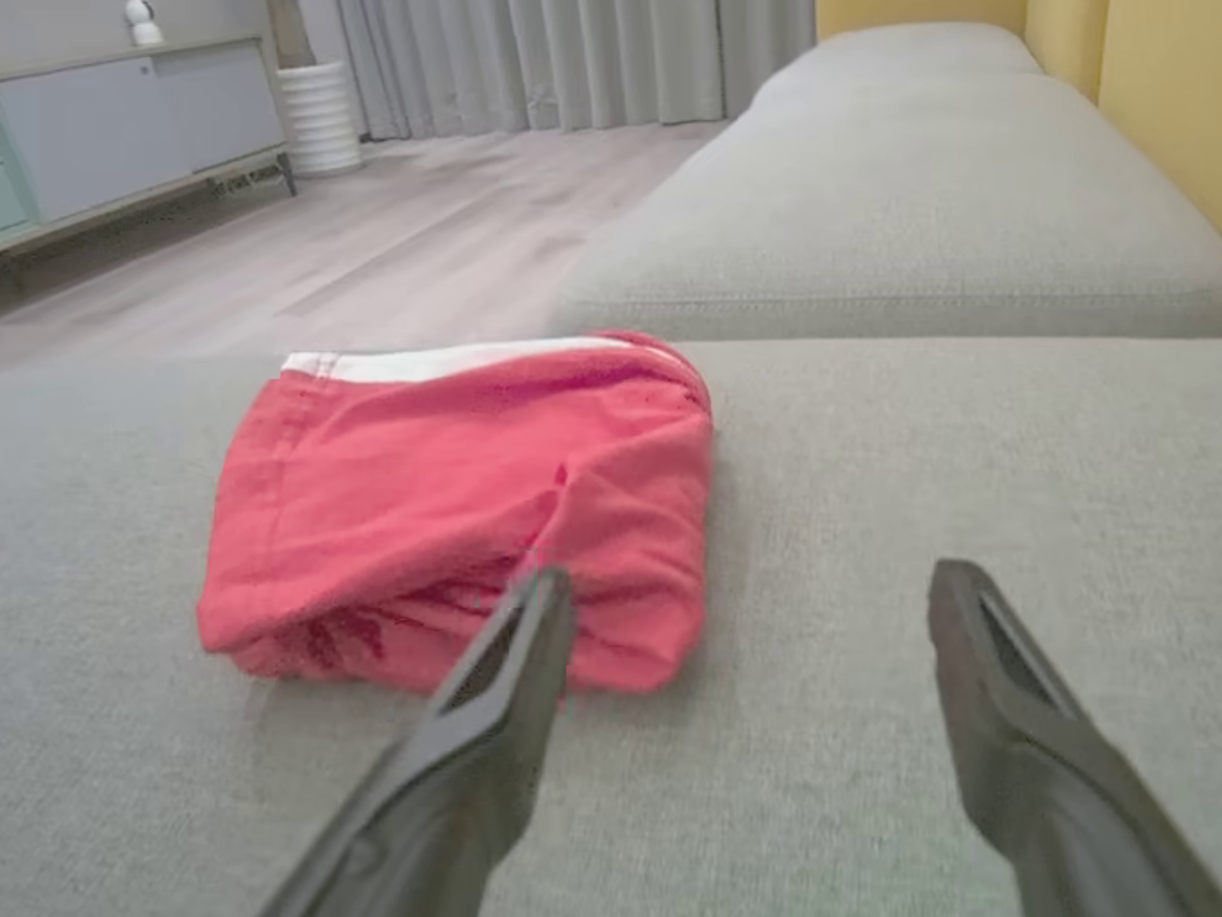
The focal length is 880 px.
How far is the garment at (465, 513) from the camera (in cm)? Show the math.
Real size ~ 14.6 cm
Edges: (215, 513), (703, 513)
Size in the image = 703 - 215 = 488 px
Distance = focal length * real size / size in the image = 880 * 14.6 / 488 = 26.3 cm
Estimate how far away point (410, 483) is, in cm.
27.2
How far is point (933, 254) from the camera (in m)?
0.677
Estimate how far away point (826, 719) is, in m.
0.228
